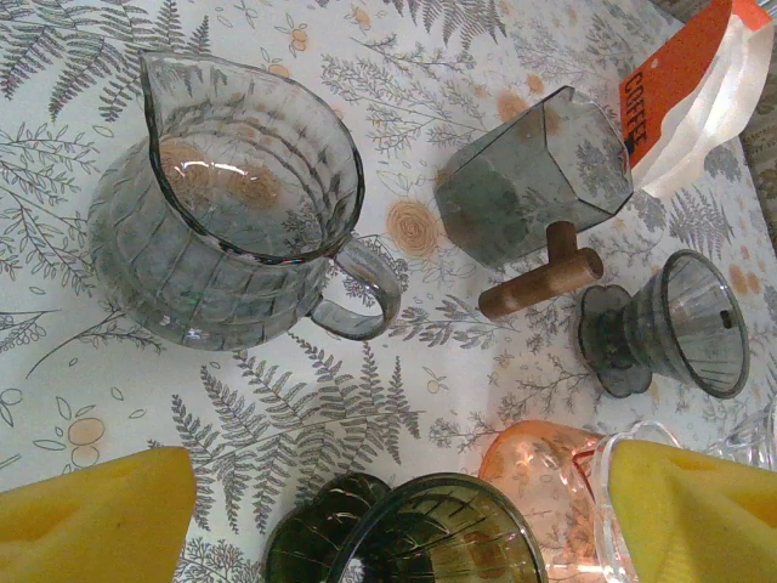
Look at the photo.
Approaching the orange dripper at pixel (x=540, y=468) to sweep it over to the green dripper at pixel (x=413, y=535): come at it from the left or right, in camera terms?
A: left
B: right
B
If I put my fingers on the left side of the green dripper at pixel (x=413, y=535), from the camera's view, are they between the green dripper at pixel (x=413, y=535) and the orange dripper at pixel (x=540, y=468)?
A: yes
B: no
B
